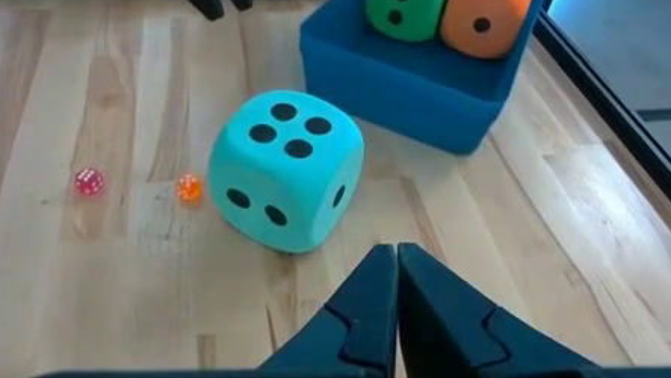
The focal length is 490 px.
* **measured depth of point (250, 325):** 30.9 centimeters.
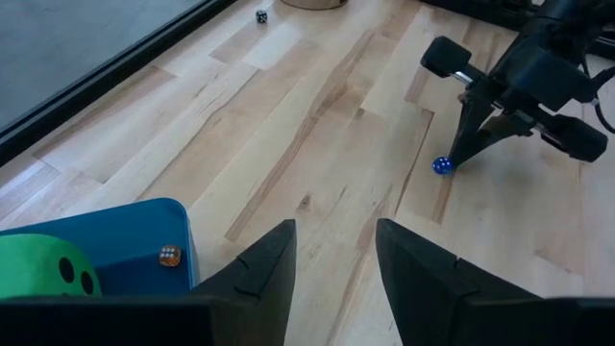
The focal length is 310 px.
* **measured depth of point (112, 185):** 29.9 centimeters.
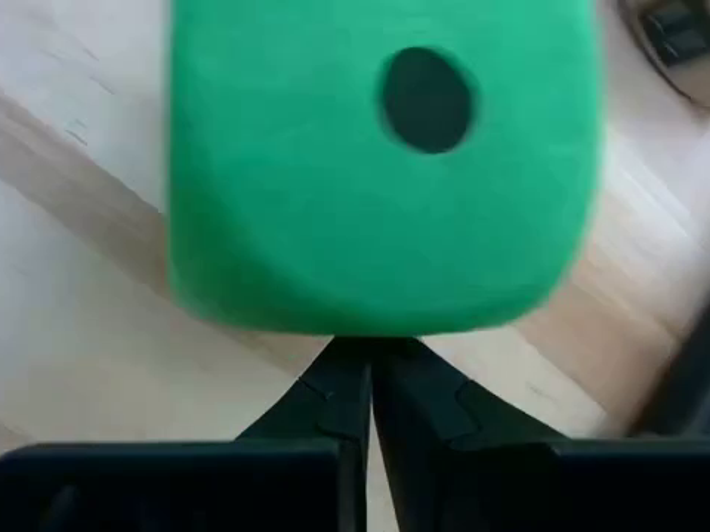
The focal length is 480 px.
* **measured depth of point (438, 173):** 8.1 centimeters.
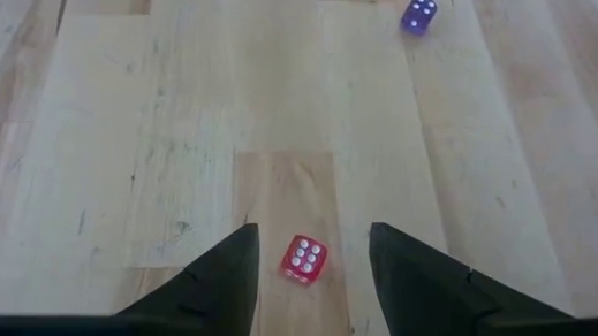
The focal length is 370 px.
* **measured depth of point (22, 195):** 14.4 centimeters.
